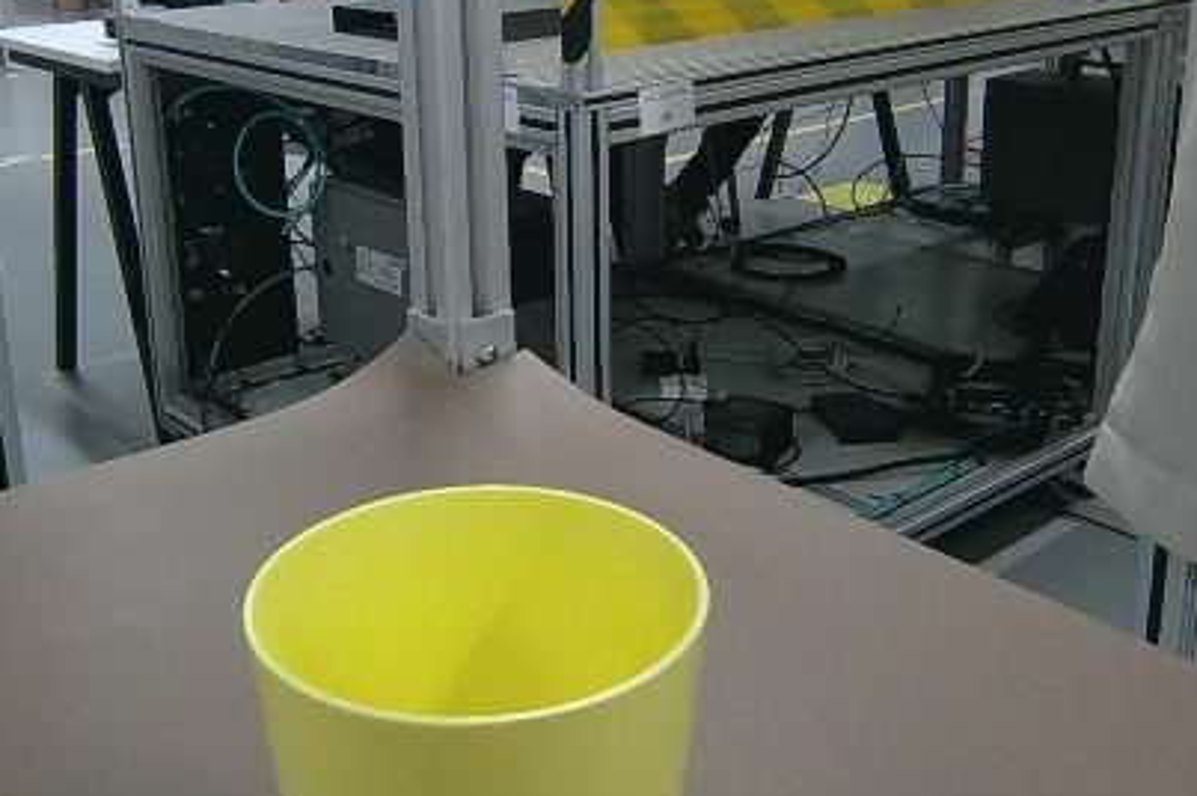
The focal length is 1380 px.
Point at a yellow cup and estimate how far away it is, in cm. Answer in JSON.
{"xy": [479, 648], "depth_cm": 28.7}
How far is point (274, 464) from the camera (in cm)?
54.6
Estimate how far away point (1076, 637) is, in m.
0.394
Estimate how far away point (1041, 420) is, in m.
2.251
